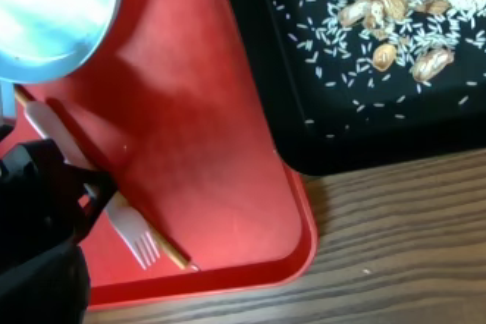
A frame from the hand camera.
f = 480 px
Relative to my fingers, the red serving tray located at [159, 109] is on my left.
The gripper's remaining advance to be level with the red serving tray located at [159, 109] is 10 inches.
